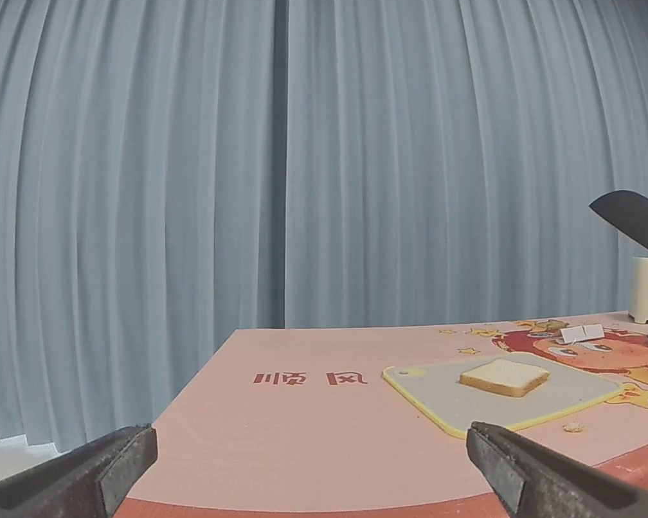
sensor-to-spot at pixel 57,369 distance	111.1 centimeters
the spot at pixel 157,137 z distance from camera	116.5 centimeters
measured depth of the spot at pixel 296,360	48.9 centimeters
